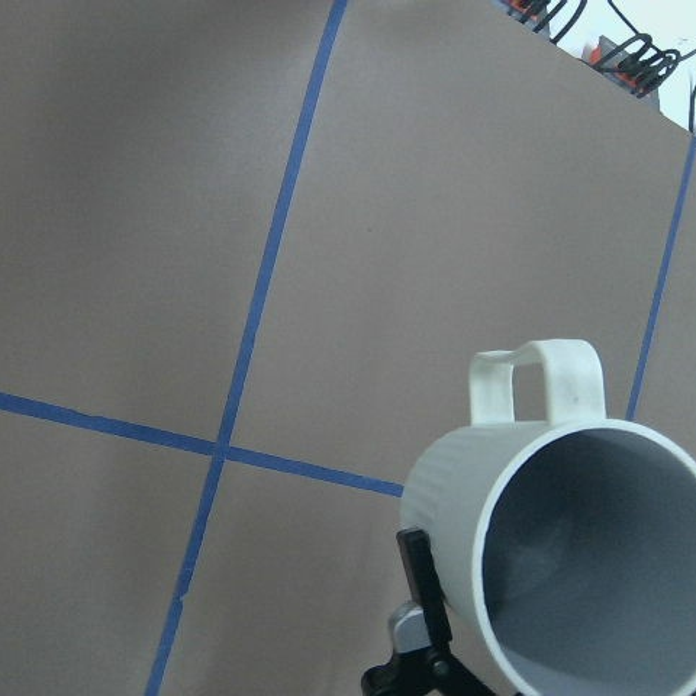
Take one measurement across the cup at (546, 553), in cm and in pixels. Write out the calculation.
Actual span ~ 8.8 cm
Edge pixels: (465, 620), (679, 447)
Span in pixels = sqrt((679 - 465)**2 + (620 - 447)**2) = 275 px
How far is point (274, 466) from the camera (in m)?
0.486
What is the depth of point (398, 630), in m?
0.228
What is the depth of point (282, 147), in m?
0.478
